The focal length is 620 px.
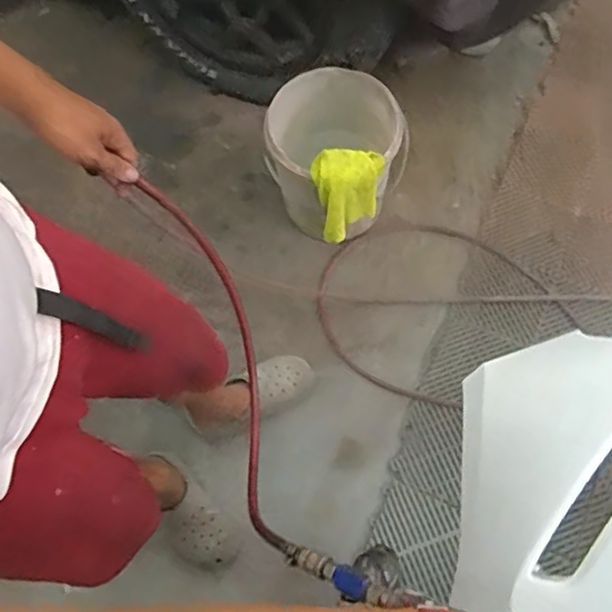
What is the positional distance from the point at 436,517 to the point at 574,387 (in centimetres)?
47.0

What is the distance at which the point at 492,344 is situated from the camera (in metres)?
1.417

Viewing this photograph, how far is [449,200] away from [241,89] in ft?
2.149

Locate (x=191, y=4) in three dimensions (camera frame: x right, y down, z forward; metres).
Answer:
(-0.298, -0.782, 1.607)

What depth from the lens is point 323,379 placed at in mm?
1389

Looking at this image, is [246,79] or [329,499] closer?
[329,499]

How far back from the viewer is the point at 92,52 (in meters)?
1.690

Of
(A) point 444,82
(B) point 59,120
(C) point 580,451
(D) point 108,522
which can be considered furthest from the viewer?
(A) point 444,82

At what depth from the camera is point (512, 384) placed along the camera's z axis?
1029 millimetres

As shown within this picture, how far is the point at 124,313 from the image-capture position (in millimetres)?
778

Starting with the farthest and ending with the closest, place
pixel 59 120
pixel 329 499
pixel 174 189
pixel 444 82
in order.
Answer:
pixel 444 82
pixel 174 189
pixel 329 499
pixel 59 120

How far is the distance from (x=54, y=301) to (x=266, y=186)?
113.6cm

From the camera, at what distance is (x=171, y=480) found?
128.7 centimetres

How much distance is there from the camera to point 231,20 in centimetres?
161.1

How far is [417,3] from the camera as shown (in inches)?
49.19

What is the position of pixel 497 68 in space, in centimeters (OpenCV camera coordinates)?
(54.3, -67.5, 175.7)

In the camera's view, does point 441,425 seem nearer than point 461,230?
Yes

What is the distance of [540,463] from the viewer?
0.982 meters

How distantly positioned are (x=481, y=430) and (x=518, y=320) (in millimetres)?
477

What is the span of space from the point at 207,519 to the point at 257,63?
1159mm

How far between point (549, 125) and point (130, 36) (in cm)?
116.5

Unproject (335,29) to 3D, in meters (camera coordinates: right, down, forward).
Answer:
(0.073, -0.686, 1.534)

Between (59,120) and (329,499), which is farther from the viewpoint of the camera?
(329,499)
